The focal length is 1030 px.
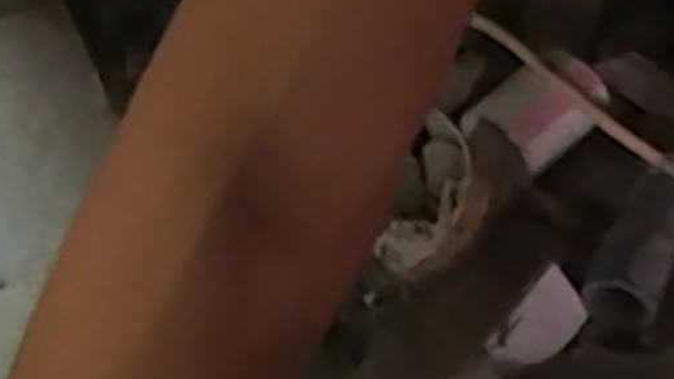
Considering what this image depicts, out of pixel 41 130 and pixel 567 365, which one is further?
pixel 41 130

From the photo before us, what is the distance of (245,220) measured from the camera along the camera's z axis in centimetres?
25.5

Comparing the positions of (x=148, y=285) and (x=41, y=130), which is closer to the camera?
(x=148, y=285)

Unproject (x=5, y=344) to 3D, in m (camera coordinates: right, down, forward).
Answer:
(-0.151, 0.071, 0.466)

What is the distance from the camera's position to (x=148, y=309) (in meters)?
0.25

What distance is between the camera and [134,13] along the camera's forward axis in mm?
582

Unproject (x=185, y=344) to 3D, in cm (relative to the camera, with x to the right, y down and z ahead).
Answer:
(-3.7, 3.8, 25.3)

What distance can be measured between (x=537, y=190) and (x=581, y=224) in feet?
0.09

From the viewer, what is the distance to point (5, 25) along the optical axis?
569 mm

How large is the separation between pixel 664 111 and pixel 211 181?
354 millimetres

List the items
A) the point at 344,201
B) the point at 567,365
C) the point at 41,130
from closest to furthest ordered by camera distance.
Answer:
the point at 344,201 < the point at 567,365 < the point at 41,130

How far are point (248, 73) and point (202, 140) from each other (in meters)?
0.02

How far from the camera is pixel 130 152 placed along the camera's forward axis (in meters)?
0.26

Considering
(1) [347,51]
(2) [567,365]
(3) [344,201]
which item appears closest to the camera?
(1) [347,51]

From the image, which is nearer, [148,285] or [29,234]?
[148,285]

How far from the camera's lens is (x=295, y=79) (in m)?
0.24

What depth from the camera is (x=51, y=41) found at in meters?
0.56

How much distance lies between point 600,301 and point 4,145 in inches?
11.98

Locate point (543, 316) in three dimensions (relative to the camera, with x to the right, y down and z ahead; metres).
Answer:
(0.091, 0.056, 0.463)

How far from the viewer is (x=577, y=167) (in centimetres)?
51.8

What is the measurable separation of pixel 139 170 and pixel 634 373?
27.8cm

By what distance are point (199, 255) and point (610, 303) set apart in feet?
0.89

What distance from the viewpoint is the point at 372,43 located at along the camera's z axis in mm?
240
